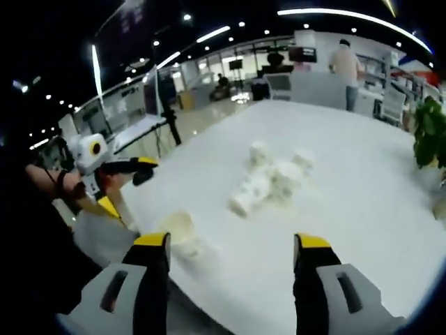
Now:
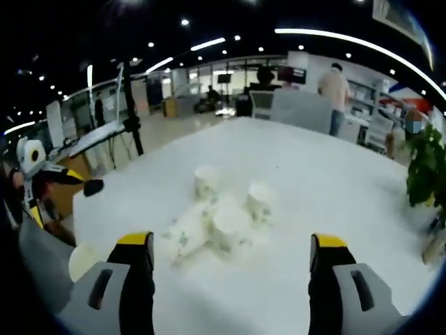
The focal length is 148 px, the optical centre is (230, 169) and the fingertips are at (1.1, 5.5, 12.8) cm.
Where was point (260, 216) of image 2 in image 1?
[305, 170]
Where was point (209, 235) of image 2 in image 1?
[272, 187]
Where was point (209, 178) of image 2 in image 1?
[262, 148]
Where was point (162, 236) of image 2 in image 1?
[241, 191]
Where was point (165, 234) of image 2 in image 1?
[243, 189]
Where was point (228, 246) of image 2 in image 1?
[290, 190]
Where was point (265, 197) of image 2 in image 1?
[307, 156]
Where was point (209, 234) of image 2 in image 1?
[272, 187]
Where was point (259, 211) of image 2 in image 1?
[304, 167]
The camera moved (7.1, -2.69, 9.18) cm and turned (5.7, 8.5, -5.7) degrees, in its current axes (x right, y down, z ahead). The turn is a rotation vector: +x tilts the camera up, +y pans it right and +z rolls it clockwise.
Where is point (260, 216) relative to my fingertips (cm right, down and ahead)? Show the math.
In image 1: (305, 170)
Lens distortion: small
Without the rotation = (305, 170) rotated by (-5.7, -8.5, 5.7) degrees = (278, 190)
Shift in y = 190 - 216 = -26 px
Pixels from centre = 190 - 169 = 21 px
Depth = (focal length * move down - pixels from centre * move ahead) / shift = (148 * (-2.69) - 21 * 9.18) / (-26) = (-398.12 - 192.78) / (-26) = -590.9 / (-26) = 22.7 cm
Right of the camera ≈ 4.8 cm
Down from the camera ≈ 7.5 cm
From the fingertips = (right, down, depth) - fingertips = (4.8, 7.5, 22.7) - (1.1, 5.5, 12.8) = (3.7, 2.0, 9.9) cm
Between the fingers? no
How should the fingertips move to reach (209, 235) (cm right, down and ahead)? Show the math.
In image 1: (272, 187)
Lens distortion: too large to triangulate
Estimated depth ≈ 21.0 cm
Right of the camera ≈ -3.3 cm
Down from the camera ≈ 10.1 cm
From the fingertips = (right, down, depth) - fingertips = (-3.3, 10.1, 21.0) - (1.1, 5.5, 12.8) = (-4.4, 4.6, 8.2) cm
Between the fingers? no
